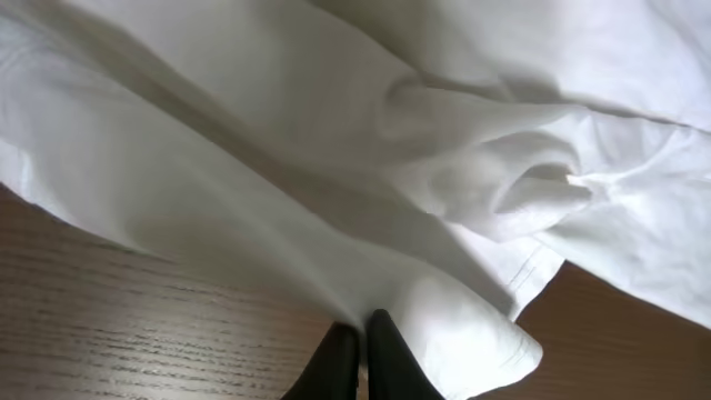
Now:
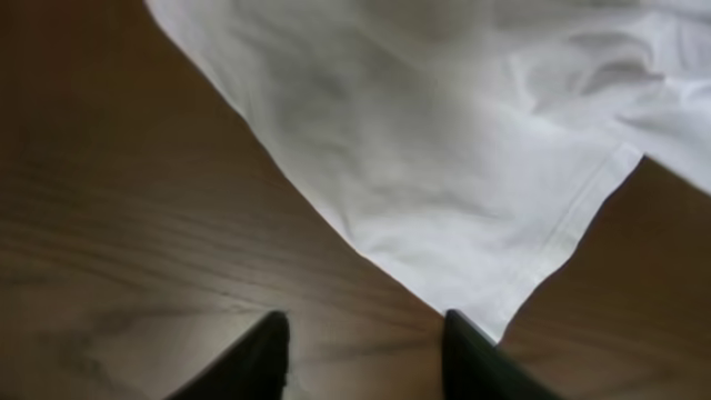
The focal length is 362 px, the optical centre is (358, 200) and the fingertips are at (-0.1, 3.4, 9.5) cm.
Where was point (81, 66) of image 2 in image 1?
out of view
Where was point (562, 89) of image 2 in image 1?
[476, 199]
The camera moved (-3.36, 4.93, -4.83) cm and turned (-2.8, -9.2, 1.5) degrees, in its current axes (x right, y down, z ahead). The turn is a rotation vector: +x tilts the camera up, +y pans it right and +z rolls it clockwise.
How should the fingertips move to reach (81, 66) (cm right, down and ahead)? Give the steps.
Match in image 1: out of view, so can't triangulate
Depth ≈ 16.9 cm
Right of the camera ≈ -13.1 cm
Down from the camera ≈ -6.4 cm
From the fingertips = (right, down, depth) − fingertips = (-13.1, -6.4, 16.9) − (-0.1, 3.4, 9.5) = (-13.0, -9.8, 7.4) cm
Between the fingers? no
